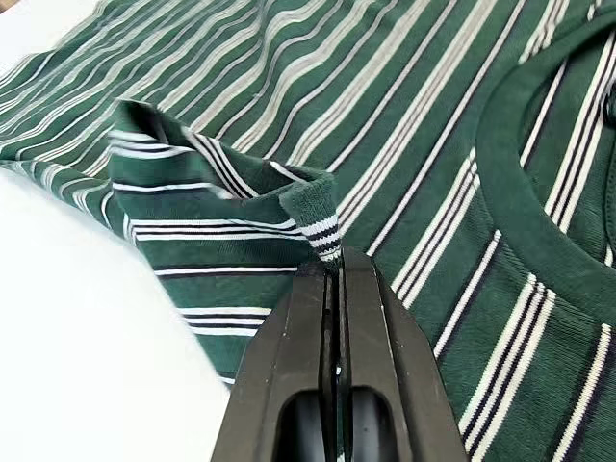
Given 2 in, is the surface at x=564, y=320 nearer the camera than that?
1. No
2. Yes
1.
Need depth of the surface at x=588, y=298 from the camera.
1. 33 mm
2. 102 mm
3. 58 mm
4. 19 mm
2.
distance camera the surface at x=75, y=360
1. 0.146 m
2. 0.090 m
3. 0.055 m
1.
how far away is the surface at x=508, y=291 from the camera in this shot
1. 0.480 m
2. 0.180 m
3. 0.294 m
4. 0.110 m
4.
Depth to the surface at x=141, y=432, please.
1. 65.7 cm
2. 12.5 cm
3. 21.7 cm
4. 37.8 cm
2.
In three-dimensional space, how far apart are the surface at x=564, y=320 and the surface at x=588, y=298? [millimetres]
11 mm
